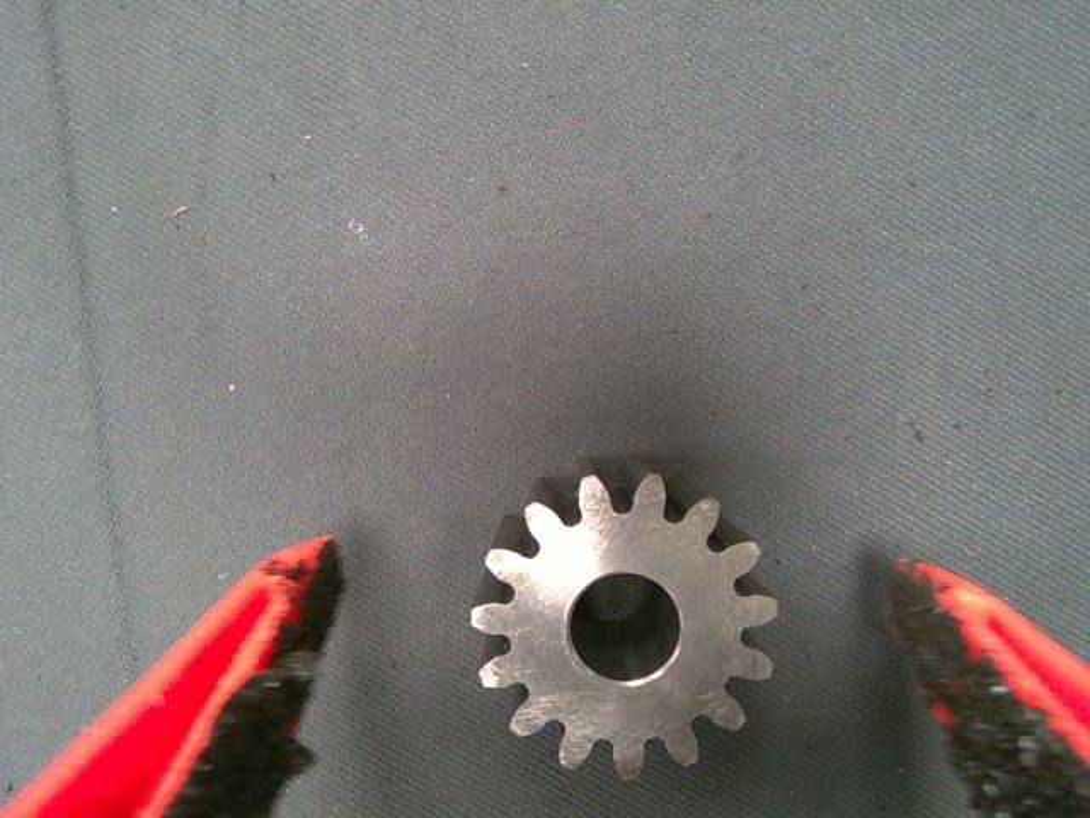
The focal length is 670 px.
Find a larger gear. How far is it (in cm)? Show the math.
Pixel: (625, 682)
Edges: (484, 630), (763, 622)
Span in pixels = sqrt((763 - 484)^2 + (630 - 622)^2) = 279 px
Actual span ≈ 4.0 cm
Depth = focal length * actual span / span in pixels = 670 * 4.0 / 279 = 9.6 cm
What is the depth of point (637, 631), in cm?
11.0
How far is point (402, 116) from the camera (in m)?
0.115
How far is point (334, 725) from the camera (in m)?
0.119
